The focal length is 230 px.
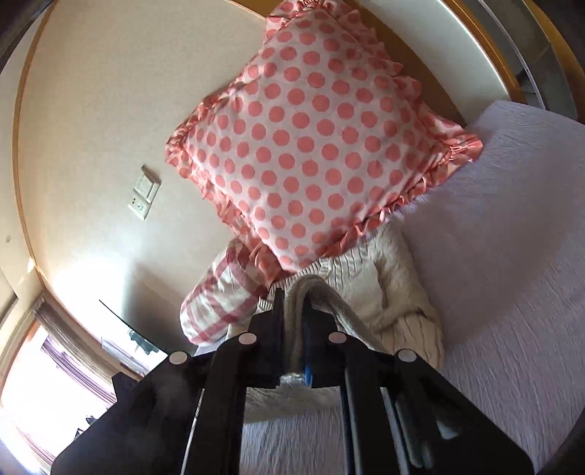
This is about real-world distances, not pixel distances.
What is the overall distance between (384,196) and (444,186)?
109 mm

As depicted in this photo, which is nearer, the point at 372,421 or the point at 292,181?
the point at 372,421

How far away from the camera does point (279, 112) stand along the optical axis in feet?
1.091

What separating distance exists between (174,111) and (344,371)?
0.601 m

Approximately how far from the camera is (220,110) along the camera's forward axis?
365 millimetres

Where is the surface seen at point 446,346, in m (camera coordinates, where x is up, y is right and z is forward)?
(-0.101, 0.143, 0.154)

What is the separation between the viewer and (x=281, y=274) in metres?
0.499

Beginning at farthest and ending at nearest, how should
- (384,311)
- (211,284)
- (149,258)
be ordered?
(149,258), (211,284), (384,311)

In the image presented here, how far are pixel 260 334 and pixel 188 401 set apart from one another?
0.040 meters

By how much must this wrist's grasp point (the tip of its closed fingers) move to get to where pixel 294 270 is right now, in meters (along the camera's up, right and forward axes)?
(-0.034, 0.003, 0.346)

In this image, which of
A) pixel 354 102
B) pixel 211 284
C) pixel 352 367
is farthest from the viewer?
pixel 211 284

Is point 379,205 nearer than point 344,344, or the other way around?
point 344,344

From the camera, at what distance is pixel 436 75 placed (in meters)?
0.303

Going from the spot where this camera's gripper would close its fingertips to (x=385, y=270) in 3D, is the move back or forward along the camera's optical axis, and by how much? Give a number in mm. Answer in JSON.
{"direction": "forward", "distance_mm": 137}

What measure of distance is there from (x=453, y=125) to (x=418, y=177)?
132 millimetres

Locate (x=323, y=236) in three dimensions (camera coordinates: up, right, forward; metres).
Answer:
(0.003, 0.058, 0.414)

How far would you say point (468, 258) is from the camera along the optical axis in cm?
19.0

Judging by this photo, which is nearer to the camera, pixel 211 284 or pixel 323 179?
pixel 323 179

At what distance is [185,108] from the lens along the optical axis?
0.433 meters

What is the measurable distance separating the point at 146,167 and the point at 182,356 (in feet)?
2.128

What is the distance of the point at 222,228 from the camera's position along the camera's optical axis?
615mm

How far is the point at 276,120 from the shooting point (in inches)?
13.36

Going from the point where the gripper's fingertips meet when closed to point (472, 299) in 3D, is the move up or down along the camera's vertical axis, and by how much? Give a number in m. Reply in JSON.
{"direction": "down", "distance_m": 0.023}

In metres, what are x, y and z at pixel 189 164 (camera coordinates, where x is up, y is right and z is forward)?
(0.171, -0.241, 0.469)

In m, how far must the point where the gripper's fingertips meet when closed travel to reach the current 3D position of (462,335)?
0.163

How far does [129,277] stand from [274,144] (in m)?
0.909

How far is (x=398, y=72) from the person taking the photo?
0.306m
